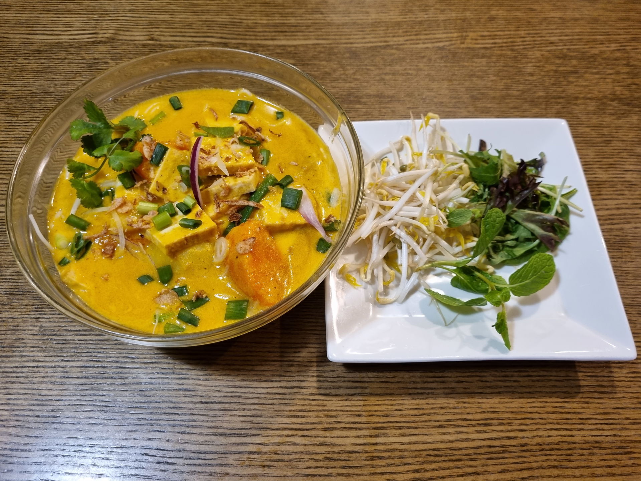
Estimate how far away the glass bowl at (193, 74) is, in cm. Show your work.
Opposite edges: (6, 197), (361, 197)
Real span ~ 25.3 cm
Apparent span = 361 - 6 = 355 px
Focal length ~ 480 px
Depth = focal length * real span / apparent span = 480 * 25.3 / 355 = 34.2 cm
